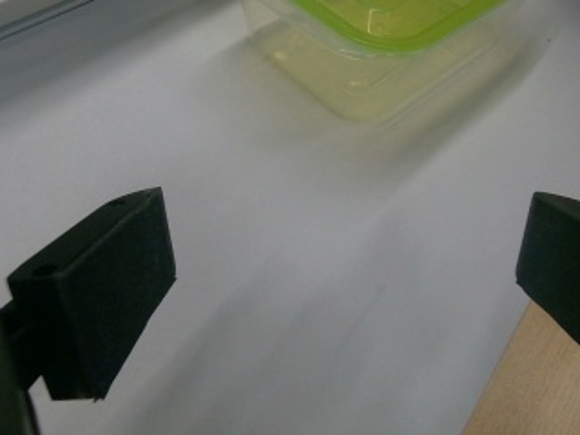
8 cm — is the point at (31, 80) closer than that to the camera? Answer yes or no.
No
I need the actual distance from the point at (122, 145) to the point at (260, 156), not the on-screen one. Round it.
6 cm
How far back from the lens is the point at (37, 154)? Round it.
16 cm
